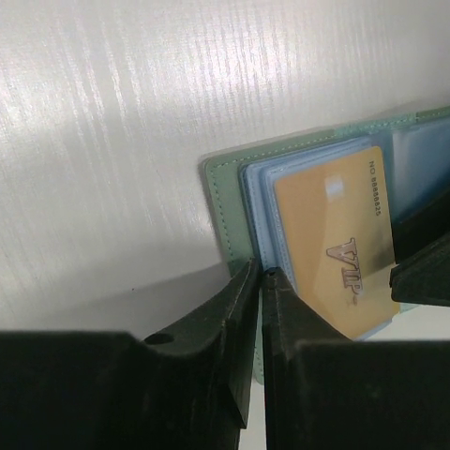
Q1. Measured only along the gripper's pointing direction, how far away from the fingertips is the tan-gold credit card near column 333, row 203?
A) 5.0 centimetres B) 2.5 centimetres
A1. B

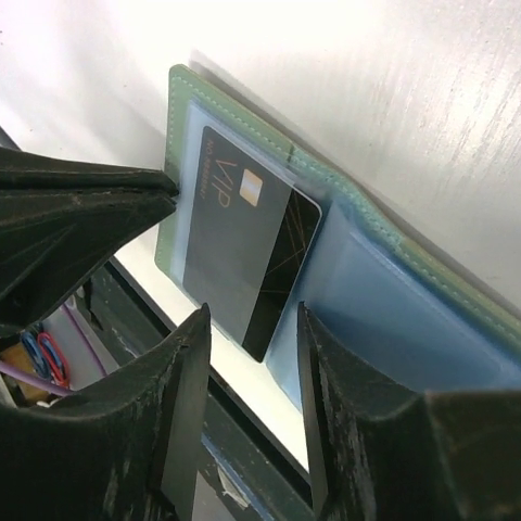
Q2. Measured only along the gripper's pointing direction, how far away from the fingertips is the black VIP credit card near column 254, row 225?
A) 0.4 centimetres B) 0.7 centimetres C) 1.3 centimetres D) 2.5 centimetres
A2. D

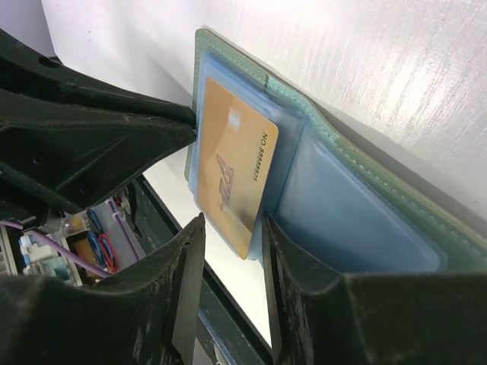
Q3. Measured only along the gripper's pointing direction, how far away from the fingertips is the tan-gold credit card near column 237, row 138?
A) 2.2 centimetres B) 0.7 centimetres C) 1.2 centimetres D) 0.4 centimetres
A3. A

